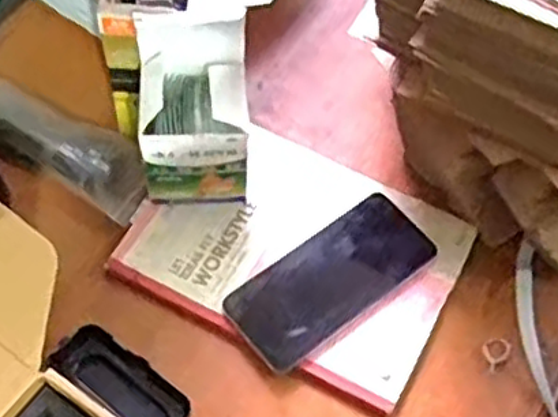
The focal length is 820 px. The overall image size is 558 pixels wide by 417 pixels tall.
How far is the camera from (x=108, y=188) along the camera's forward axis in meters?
0.67

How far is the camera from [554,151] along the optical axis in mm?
584

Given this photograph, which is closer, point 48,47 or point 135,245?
point 135,245

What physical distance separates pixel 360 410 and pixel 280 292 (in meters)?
0.11

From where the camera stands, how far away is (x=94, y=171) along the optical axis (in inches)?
26.26

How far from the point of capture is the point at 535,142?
584 mm

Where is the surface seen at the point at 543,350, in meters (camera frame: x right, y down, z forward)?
(0.204, 0.110, 0.636)

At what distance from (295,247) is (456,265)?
0.13 meters

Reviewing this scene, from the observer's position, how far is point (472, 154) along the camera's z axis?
617mm

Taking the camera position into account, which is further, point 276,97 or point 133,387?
point 276,97

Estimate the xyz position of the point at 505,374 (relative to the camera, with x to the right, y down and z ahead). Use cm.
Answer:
(17.3, 12.7, 62.6)

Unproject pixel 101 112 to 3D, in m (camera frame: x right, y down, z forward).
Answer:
(-0.156, -0.084, 0.721)

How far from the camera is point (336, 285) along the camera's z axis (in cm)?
63.8

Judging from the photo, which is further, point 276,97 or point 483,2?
point 276,97

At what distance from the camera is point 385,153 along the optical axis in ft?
2.40

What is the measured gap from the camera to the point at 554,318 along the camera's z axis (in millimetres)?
658

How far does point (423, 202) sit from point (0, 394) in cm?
36.7

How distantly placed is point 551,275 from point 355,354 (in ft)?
0.59

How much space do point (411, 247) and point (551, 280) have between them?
12.1 centimetres

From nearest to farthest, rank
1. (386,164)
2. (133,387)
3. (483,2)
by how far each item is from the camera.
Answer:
(483,2) < (133,387) < (386,164)

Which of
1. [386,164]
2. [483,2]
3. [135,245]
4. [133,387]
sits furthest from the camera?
[386,164]

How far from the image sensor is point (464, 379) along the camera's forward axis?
0.62 metres

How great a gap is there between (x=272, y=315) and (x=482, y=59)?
0.24 metres
